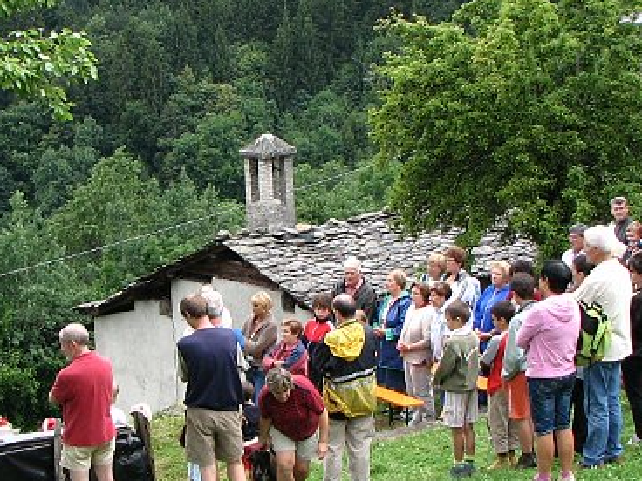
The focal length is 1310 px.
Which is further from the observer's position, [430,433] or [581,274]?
[430,433]

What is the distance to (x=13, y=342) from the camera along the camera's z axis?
45688 millimetres

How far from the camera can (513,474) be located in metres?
10.9

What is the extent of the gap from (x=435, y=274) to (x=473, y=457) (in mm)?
2613

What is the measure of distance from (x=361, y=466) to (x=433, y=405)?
16.1 feet

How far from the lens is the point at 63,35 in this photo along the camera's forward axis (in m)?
10.00

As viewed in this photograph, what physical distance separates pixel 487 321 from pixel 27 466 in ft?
15.8

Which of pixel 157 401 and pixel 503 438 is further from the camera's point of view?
pixel 157 401

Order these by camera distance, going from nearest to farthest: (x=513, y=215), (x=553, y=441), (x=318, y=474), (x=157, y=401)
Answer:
1. (x=553, y=441)
2. (x=318, y=474)
3. (x=513, y=215)
4. (x=157, y=401)

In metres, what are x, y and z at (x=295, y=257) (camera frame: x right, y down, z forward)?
(-0.60, 0.39, 30.82)

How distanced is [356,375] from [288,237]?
21996 millimetres

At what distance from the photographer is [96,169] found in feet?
226

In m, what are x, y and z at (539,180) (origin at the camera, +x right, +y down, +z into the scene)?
(3.51, -0.97, 21.17)

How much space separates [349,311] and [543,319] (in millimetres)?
1722

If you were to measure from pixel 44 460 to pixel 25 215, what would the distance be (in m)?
50.6

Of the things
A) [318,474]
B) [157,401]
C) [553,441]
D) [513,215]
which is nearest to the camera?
[553,441]

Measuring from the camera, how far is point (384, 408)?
16.3 meters

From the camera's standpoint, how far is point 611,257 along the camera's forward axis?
10.0m

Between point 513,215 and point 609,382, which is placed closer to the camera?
point 609,382

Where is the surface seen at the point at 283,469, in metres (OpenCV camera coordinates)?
(-0.30, 1.83, 10.49)

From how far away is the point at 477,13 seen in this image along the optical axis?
24027 millimetres

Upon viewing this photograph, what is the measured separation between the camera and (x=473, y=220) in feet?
71.3

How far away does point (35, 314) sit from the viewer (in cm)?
4617
